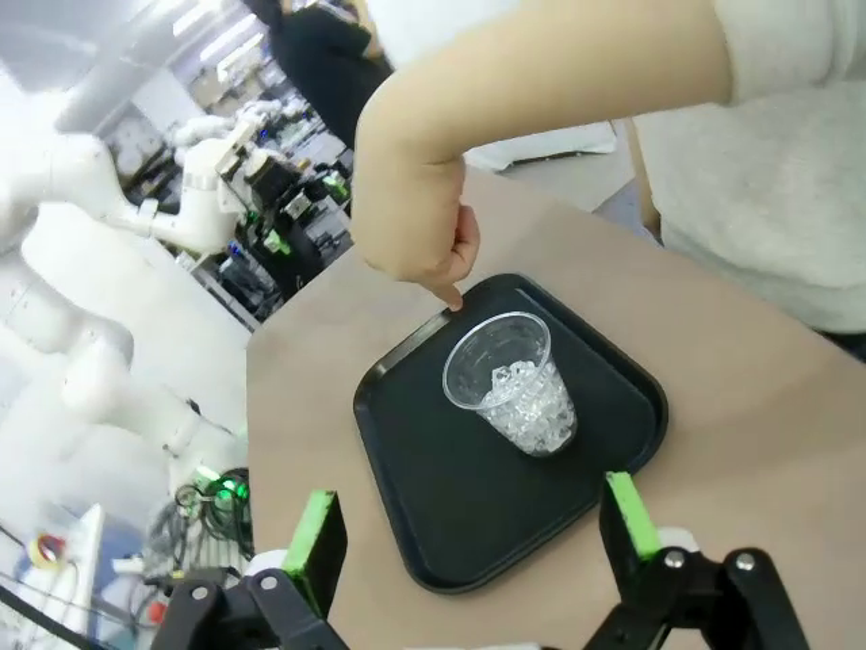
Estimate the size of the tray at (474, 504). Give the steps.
Actual size ≈ 26.5 cm
Edge pixels: (386, 509), (606, 340)
Size in pixels = √((606 - 386)² + (509 - 340)²) = 277 px
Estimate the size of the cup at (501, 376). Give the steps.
Actual size ≈ 11.4 cm
Edge pixels: (484, 322), (526, 452)
Size in pixels = √((526 - 484)² + (452 - 322)²) = 137 px
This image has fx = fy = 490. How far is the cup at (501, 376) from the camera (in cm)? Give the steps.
Depth = focal length · actual size / size in pixels = 490 · 11.4 / 137 = 40.8 cm
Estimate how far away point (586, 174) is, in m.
2.396
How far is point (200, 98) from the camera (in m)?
4.716
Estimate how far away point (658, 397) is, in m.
0.367
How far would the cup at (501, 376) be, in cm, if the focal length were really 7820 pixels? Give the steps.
Depth = focal length · actual size / size in pixels = 7820 · 11.4 / 137 = 650.7 cm
